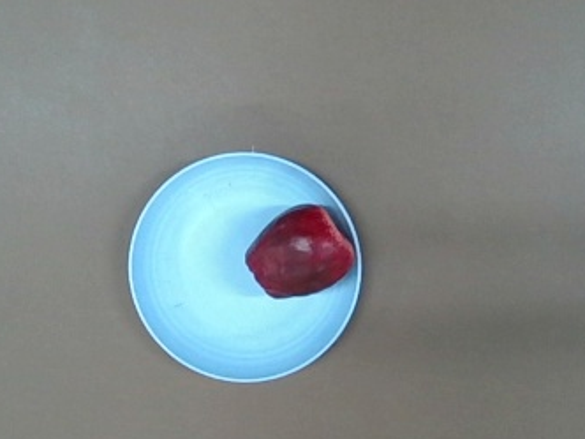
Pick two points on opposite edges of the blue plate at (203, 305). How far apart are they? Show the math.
Physical size ~ 19.6 cm
Edge pixels: (244, 154), (244, 381)
Size in the image = 381 - 154 = 227 px
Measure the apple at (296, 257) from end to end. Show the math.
Physical size ~ 7.8 cm
Edge pixels: (260, 286), (336, 226)
Size in the image = sqrt((336 - 260)**2 + (286 - 226)**2) = 97 px
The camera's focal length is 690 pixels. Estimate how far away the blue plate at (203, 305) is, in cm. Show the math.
Distance from the camera = focal length * physical size / size in the image = 690 * 19.6 / 227 = 59.6 cm
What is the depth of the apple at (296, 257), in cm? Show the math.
Distance from the camera = focal length * physical size / size in the image = 690 * 7.8 / 97 = 55.5 cm
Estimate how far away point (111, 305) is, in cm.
61.3
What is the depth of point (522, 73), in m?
0.587
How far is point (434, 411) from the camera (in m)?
0.628
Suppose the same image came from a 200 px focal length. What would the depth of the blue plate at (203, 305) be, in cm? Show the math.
Distance from the camera = focal length * physical size / size in the image = 200 * 19.6 / 227 = 17.3 cm
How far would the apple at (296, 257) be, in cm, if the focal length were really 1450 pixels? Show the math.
Distance from the camera = focal length * physical size / size in the image = 1450 * 7.8 / 97 = 116.6 cm
